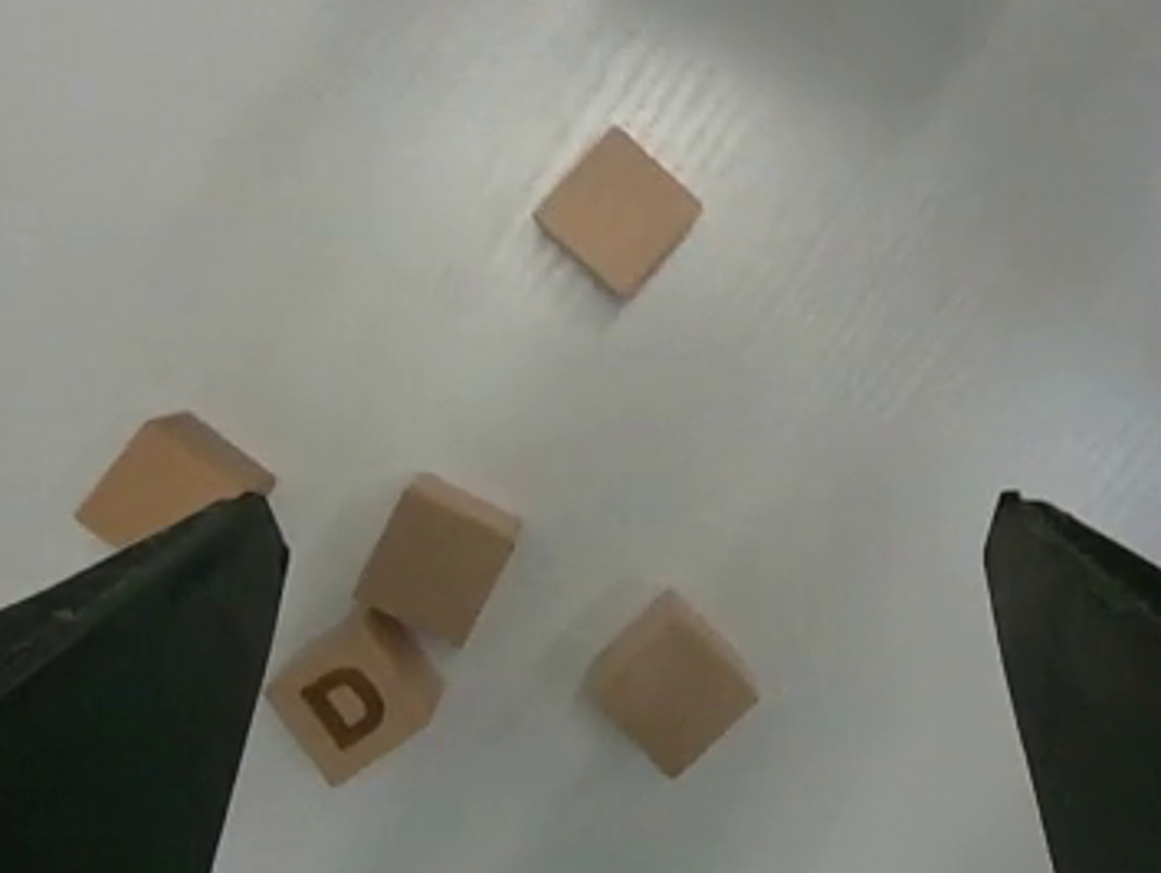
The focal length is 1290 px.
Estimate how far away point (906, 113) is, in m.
0.338
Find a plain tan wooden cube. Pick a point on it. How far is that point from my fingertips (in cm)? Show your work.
Where the fingertips would meet: pixel (626, 529), depth ~ 14.9 cm
Plain tan wooden cube: pixel (172, 467), depth ~ 30.2 cm
Ahead = object depth - fingertip depth = 30.2 - 14.9 = 15.3 cm
Right of the fingertips ~ -11.4 cm
Down from the fingertips ~ 0.5 cm
Distance = sqrt(ahead**2 + right**2 + down**2) = sqrt(15.3**2 + (-11.4)**2 + 0.5**2) = 19.1 cm
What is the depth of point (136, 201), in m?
0.326
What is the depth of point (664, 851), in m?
0.343
